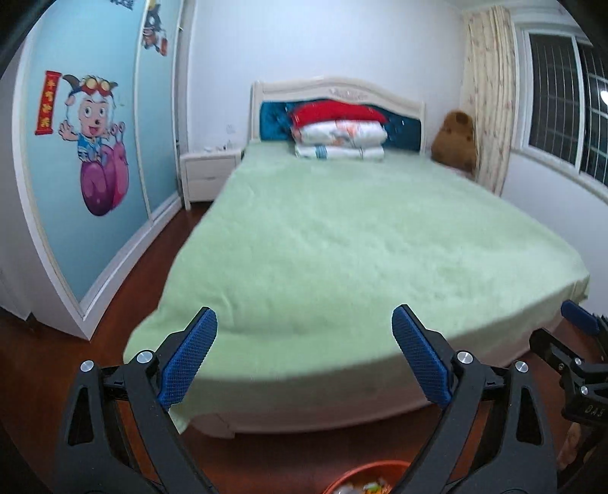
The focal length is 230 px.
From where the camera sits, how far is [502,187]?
5.323 ft

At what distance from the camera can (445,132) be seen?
197.0 centimetres

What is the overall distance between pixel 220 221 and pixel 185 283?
9.79 inches

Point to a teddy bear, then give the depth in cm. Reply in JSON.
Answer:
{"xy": [456, 141], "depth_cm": 188.5}

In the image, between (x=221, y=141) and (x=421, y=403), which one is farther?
(x=221, y=141)

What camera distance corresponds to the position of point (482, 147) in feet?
5.78

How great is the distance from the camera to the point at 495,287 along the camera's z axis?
384mm

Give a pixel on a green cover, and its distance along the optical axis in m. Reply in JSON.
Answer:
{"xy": [342, 247], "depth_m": 0.510}

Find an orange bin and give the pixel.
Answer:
(365, 477)

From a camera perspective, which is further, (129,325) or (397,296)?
(129,325)

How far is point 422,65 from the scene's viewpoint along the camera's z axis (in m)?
1.70

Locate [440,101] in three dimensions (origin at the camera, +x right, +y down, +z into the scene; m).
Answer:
(1.489, -1.616, 1.907)

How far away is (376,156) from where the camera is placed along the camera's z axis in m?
1.59

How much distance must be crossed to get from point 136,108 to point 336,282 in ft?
5.15

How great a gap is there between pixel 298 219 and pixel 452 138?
7.470 feet

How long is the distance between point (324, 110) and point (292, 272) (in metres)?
1.46

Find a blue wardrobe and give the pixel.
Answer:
(87, 160)

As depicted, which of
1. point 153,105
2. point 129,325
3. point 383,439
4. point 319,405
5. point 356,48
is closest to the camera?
point 319,405

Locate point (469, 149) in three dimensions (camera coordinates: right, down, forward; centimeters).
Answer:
(170.1, -102.0, 184.0)

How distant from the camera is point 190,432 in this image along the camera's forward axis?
49.3 centimetres

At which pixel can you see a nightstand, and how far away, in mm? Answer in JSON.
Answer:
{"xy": [207, 171], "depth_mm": 1762}

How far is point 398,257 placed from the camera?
484 millimetres
